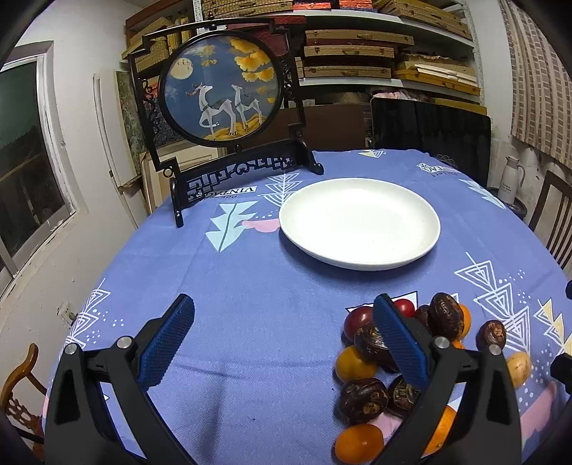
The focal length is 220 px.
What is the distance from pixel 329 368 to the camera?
0.174 metres

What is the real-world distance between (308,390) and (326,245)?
0.199m

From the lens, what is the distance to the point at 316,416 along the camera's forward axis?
0.136 metres

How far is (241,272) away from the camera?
0.298 meters

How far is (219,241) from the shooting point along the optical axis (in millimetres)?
365

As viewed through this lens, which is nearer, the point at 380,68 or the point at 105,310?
the point at 105,310

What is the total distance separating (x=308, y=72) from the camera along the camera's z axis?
0.986m

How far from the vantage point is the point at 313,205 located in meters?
0.396

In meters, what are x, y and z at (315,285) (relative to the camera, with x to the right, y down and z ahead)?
(0.039, 0.062, 0.261)

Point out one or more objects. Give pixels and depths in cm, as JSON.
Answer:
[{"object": "black framed round deer painting", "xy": [220, 86], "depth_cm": 40.7}, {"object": "white plate", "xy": [359, 224], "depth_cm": 34.4}]

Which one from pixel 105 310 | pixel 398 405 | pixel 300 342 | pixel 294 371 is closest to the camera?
pixel 398 405

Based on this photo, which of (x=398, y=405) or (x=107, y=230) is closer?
(x=398, y=405)

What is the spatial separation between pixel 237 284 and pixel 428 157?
704mm

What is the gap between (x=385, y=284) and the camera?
0.243 m

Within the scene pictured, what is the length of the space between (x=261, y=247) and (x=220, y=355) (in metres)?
0.179

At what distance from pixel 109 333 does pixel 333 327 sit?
29.9 cm

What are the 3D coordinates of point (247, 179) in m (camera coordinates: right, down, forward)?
(-0.094, -0.146, 0.558)

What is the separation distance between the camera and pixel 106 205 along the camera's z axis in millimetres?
1019
